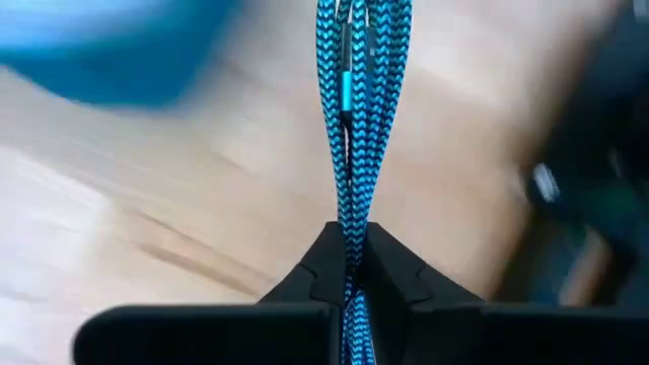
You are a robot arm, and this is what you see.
less depth (the surface at (163,248) vs the surface at (373,121)): the surface at (373,121)
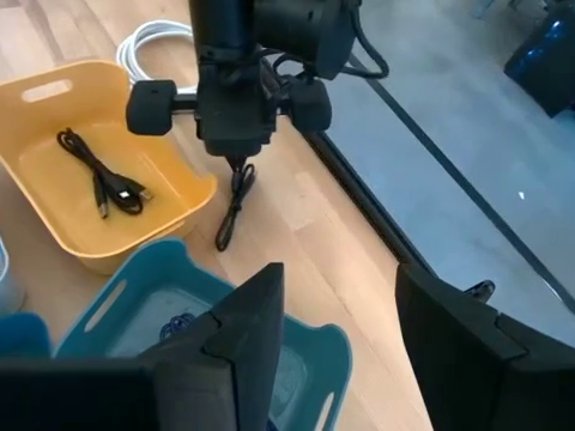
less depth (the yellow bin located at (67,228) vs the surface at (198,162)): the yellow bin located at (67,228)
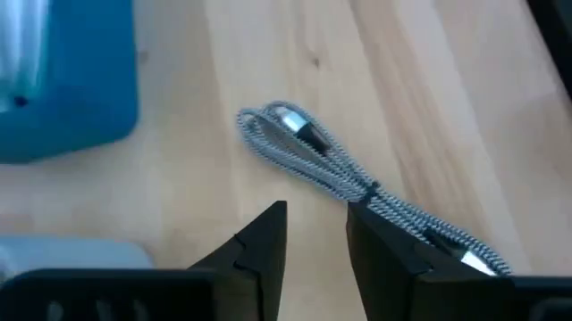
less depth (the surface at (412,258) vs the surface at (293,152)): the surface at (412,258)
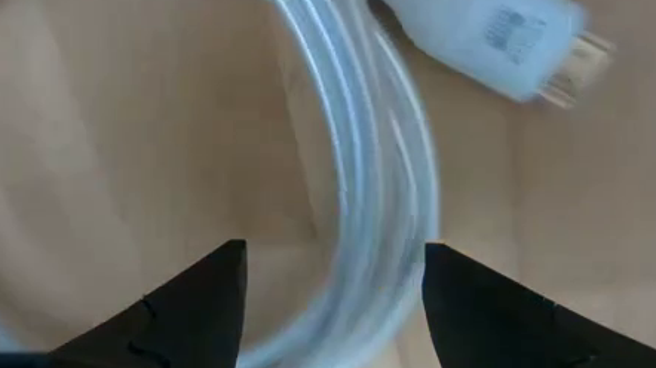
less depth (the surface at (309,198) vs the surface at (220,342)): the surface at (220,342)
